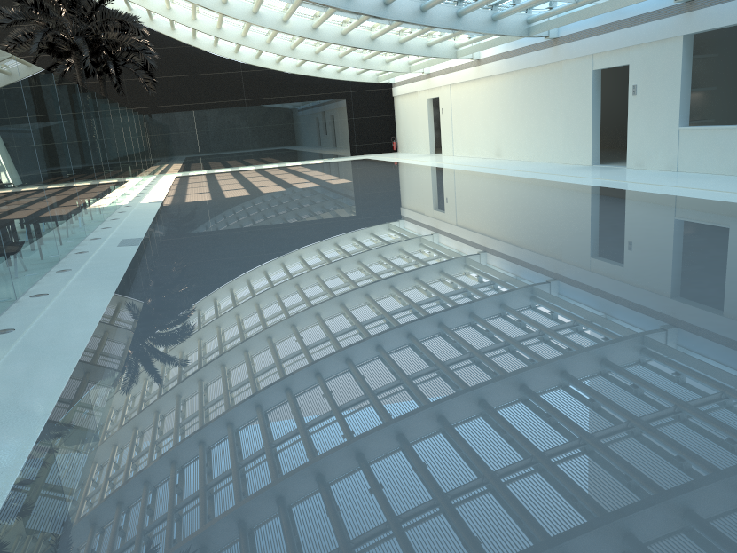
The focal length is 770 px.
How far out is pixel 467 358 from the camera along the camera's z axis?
512 centimetres

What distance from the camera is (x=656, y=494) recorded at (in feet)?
9.99

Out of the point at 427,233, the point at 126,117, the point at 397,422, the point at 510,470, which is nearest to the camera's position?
the point at 510,470

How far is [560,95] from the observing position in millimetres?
21940

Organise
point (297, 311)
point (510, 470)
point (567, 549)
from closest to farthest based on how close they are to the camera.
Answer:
point (567, 549) → point (510, 470) → point (297, 311)

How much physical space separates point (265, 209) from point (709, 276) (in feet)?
36.8

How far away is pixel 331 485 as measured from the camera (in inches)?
133

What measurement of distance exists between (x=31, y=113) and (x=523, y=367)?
28.6 ft

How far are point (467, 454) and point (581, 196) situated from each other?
1120 centimetres

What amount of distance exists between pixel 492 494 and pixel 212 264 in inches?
287

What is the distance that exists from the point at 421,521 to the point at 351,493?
414 mm

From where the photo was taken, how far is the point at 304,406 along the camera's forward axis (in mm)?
4444

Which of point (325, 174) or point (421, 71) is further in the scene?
point (421, 71)

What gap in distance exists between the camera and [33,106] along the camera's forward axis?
441 inches

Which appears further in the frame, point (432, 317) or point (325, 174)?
point (325, 174)

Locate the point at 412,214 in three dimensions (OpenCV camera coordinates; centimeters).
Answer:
(76, -103, 1355)

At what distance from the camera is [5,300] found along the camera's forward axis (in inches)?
312

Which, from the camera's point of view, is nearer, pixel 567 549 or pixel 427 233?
pixel 567 549

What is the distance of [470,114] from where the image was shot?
2924cm

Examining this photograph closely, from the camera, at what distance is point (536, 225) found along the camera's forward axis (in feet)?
35.9

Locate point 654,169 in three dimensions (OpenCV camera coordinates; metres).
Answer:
(6.32, -2.32, 17.56)

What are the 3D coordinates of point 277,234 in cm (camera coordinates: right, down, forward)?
(-143, -63, 1237)

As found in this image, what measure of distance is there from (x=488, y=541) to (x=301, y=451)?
4.22 feet
